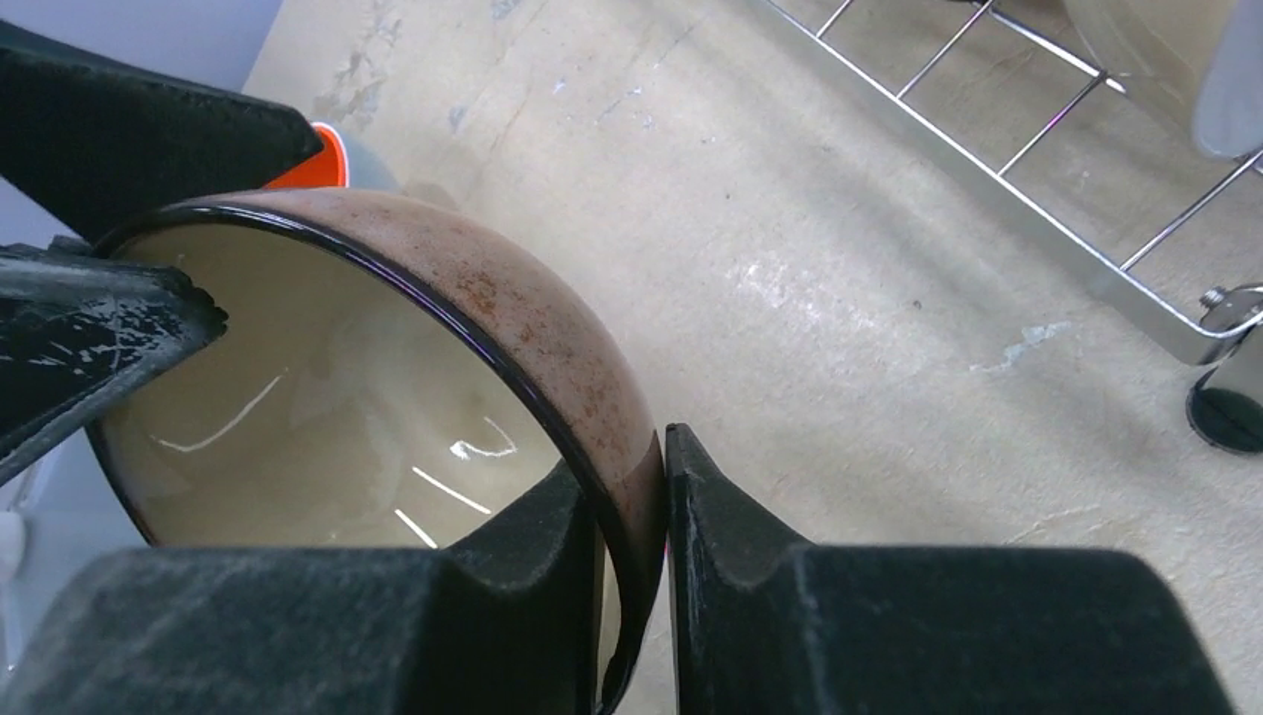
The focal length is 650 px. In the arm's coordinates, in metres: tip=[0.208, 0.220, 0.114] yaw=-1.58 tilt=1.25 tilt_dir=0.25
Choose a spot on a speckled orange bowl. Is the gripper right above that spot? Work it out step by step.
Speckled orange bowl: pixel (414, 371)
Spot straight below the gripper: (810, 471)
Gap right in the image ≈ -0.052 m
Gap up in the image ≈ 0.018 m
Image right, in the arm's axes = (cos(yaw), sin(yaw)) = (cos(-1.58), sin(-1.58)) = (-0.009, -1.000)
Image up, in the arm's axes = (-sin(yaw), cos(yaw)) = (1.000, -0.009)
Move = gap right × image right + gap up × image up = -0.052 × (-0.009, -1.000) + 0.018 × (1.000, -0.009) = (0.018, 0.052) m
Goal = tip + move = (0.208, 0.220) + (0.018, 0.052) = (0.226, 0.272) m
Length of the move = √(0.018² + 0.052²) = 0.055 m
Lined up (within 0.02 m)? 0.055 ≥ 0.02, so no
